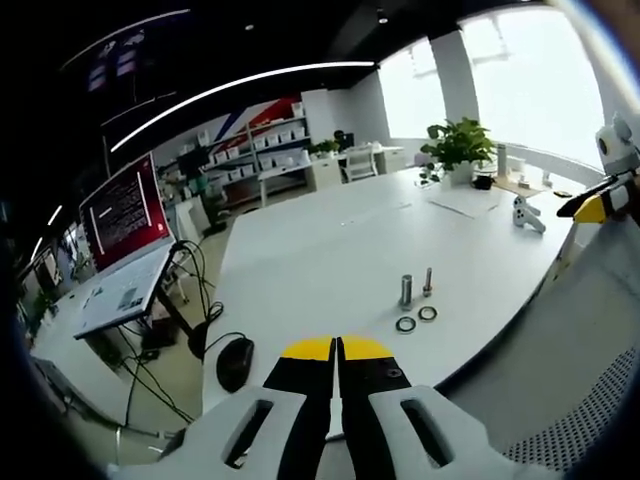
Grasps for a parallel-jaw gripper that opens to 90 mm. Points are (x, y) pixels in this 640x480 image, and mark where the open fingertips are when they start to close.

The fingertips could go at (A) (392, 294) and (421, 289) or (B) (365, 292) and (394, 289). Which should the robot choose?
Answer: A

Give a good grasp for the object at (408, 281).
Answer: [[394, 293], [419, 287]]

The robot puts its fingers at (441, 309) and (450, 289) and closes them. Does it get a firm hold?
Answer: No

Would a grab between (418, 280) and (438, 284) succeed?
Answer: Yes

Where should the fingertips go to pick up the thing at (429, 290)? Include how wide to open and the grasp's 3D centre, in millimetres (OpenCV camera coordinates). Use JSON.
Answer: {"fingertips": [[417, 283], [439, 282]], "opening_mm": 43, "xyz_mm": [178, 75, 366]}

